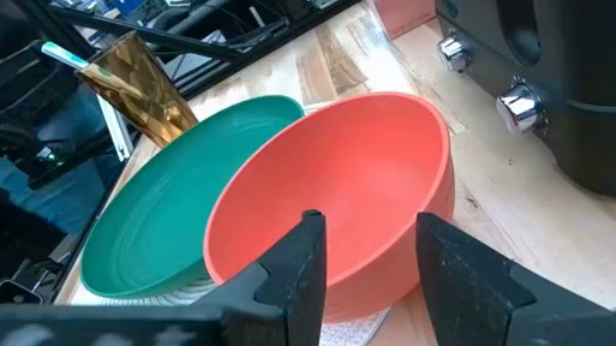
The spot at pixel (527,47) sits 21.0 cm from the camera.
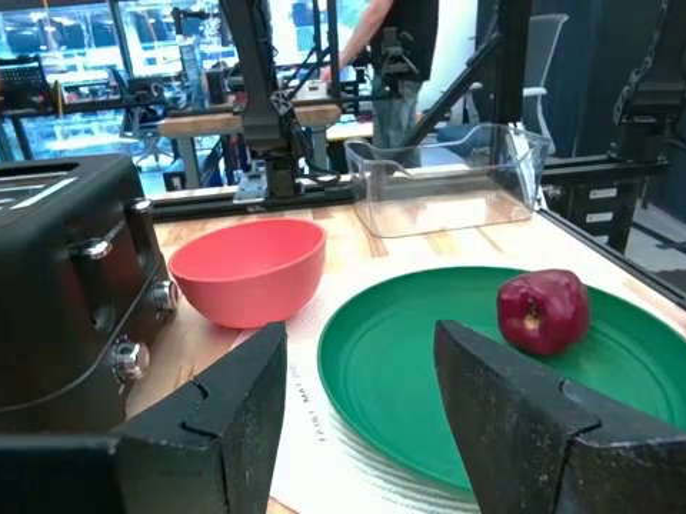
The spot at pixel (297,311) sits 47.5 cm from the camera.
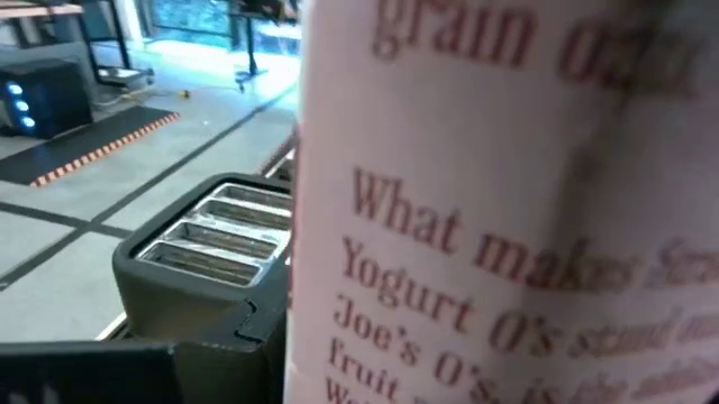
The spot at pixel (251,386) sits 7.8 cm from the camera.
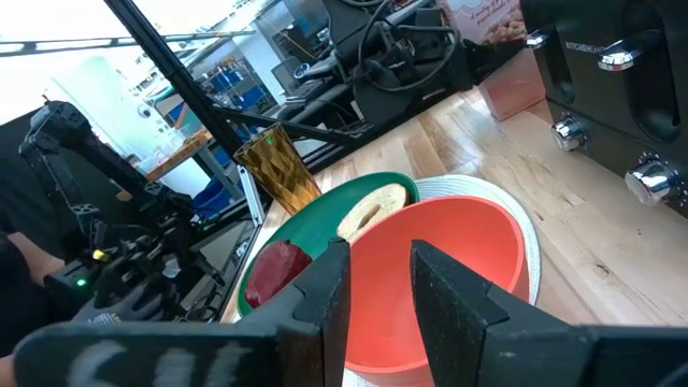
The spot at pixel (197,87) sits 71.8 cm from the camera.
